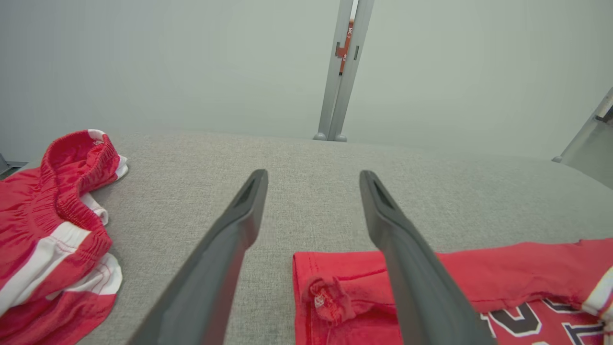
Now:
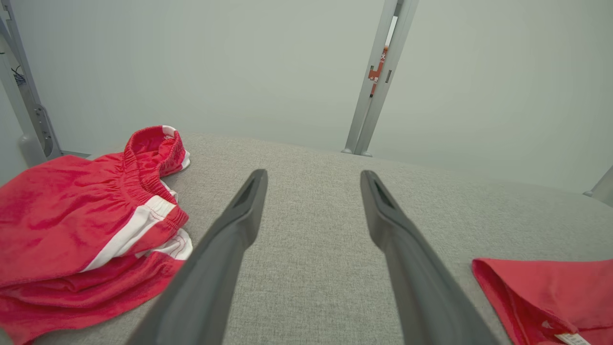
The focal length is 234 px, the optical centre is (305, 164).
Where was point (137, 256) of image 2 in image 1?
[48, 298]
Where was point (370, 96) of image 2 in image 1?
[340, 74]
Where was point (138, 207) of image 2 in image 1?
[41, 239]
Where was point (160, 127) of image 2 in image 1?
[85, 132]
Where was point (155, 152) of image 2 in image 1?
[82, 162]
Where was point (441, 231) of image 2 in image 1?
[414, 220]
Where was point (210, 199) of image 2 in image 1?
[149, 212]
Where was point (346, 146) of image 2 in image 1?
[319, 131]
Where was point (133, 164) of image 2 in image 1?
[50, 180]
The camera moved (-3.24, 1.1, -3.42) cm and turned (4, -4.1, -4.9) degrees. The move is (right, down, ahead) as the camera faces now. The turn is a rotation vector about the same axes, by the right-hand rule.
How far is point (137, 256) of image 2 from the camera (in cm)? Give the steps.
Match in image 1: (48, 298)
Lens distortion: too large to triangulate
Depth ≈ 18.3 cm
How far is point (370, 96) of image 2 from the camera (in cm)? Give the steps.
Match in image 1: (340, 74)
Lens distortion: small
With the camera's turn undone = (340, 74) rotated by (-4, 4.1, 4.9) degrees = (363, 95)
Parallax in x = 363 - 370 = -7 px, too small to triangulate
Depth ≈ 69.0 cm
